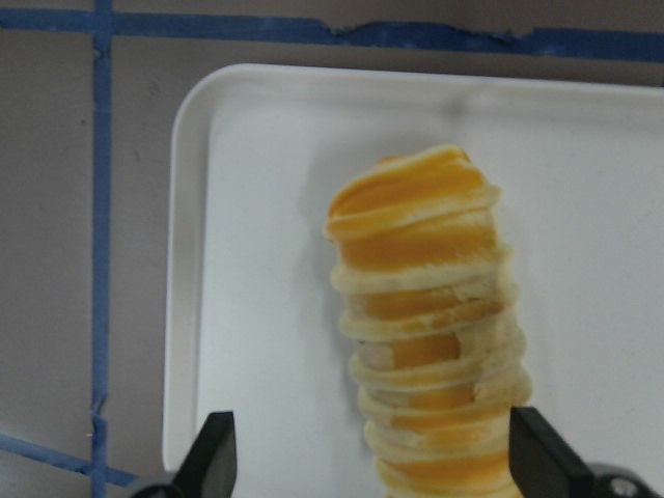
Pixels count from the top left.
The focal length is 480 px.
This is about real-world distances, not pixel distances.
Between pixel (410, 108) and pixel (368, 429), the distance is 12.9 centimetres.
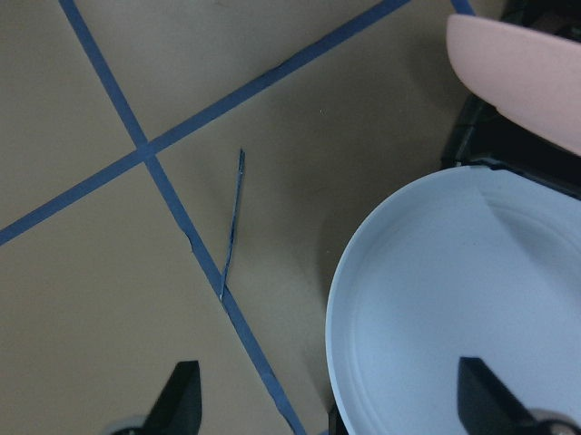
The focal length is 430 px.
Between pixel (550, 177) and pixel (14, 348), the distance is 38.0 centimetres.
